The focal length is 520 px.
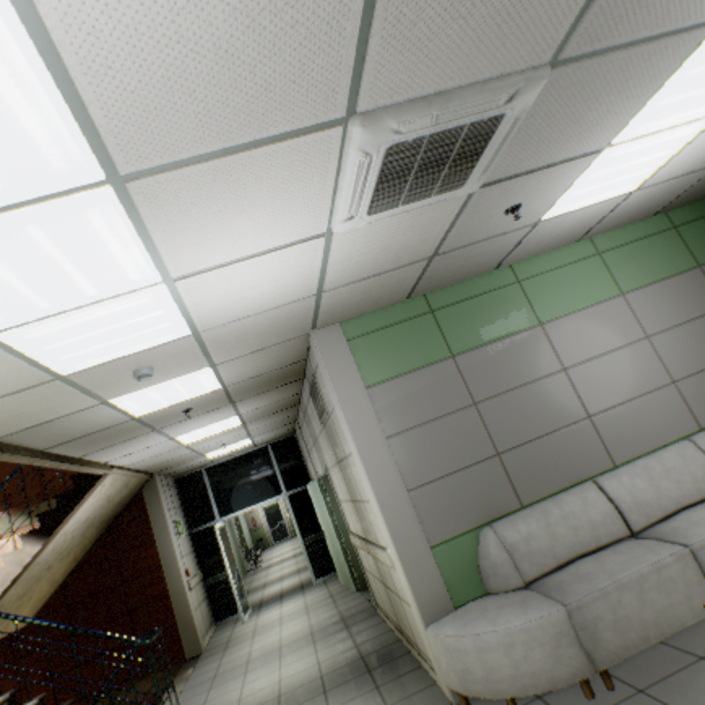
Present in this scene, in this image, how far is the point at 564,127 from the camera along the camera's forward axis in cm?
303

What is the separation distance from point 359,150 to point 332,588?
32.9ft

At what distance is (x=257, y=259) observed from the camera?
3.09 metres

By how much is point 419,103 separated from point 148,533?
9.79m

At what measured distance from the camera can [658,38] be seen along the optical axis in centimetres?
255

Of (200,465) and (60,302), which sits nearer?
(60,302)

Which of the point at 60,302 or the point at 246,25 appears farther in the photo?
the point at 60,302

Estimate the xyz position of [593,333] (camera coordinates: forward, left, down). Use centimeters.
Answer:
(542, -243, -20)

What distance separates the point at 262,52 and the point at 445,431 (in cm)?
389

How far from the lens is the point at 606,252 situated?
5.71m

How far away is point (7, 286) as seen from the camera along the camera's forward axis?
2342mm

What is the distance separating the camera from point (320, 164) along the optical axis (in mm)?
2410

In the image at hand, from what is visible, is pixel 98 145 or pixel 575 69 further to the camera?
pixel 575 69

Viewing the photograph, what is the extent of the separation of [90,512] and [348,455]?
5023mm

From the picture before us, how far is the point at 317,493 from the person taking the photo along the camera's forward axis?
1007cm

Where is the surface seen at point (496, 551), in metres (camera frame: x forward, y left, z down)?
(4.53, -1.19, 1.65)

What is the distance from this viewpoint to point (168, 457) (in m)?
8.94

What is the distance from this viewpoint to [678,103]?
3319 mm

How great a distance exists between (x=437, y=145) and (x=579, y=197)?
7.46 ft

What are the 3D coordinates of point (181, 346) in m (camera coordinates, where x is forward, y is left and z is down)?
(4.01, 1.35, -0.05)

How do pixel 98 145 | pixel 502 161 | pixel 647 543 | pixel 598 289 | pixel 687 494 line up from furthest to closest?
pixel 598 289
pixel 687 494
pixel 647 543
pixel 502 161
pixel 98 145

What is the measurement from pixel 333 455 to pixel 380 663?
2.30m

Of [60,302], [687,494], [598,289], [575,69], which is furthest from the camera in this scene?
[598,289]
